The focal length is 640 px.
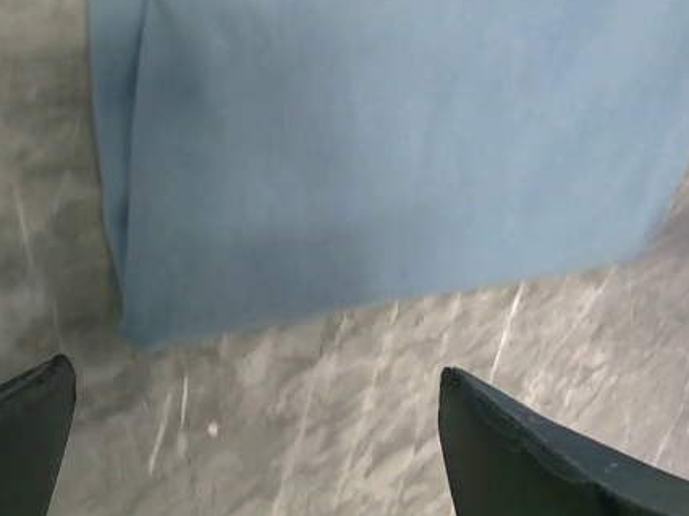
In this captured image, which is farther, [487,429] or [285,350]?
[285,350]

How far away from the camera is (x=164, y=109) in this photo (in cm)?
16.0

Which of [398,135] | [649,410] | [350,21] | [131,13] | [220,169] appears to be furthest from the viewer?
[649,410]

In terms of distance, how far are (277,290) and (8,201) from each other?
3.27 inches

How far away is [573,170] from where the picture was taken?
27.9cm

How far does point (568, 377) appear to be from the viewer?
12.97 inches

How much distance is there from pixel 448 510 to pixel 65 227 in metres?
0.21

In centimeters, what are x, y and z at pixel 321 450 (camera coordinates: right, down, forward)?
(-0.9, 6.9, 22.3)

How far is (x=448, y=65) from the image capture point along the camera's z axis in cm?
22.4

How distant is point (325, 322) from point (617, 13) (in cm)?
17.9

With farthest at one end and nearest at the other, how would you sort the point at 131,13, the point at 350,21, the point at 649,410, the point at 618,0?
the point at 649,410, the point at 618,0, the point at 350,21, the point at 131,13

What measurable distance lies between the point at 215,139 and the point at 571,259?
0.19m

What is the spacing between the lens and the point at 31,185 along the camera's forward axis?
14.2 centimetres

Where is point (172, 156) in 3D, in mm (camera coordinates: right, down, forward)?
(-45, -27, 164)

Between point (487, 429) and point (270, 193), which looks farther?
point (270, 193)

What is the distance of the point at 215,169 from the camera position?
17.4 cm

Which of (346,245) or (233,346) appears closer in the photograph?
(233,346)

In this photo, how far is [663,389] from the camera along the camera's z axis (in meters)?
0.41

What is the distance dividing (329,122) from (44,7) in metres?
0.09

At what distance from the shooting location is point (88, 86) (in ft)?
0.48

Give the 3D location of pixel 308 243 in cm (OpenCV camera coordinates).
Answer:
(-1.2, -0.4, 20.1)

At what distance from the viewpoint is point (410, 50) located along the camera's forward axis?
8.36 inches

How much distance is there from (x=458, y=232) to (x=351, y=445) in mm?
89
